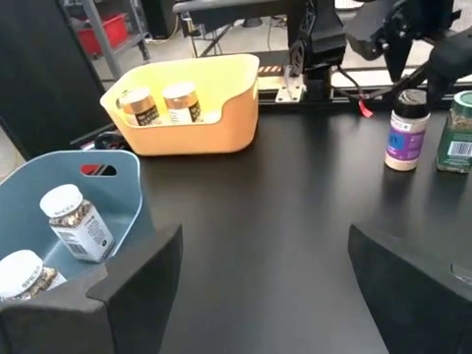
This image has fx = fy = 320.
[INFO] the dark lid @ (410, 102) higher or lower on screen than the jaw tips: higher
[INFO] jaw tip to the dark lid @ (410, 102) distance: 394mm
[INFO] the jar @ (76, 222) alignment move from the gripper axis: left: 207mm, down: 124mm
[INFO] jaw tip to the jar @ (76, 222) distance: 344mm
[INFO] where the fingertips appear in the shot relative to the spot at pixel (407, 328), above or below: above
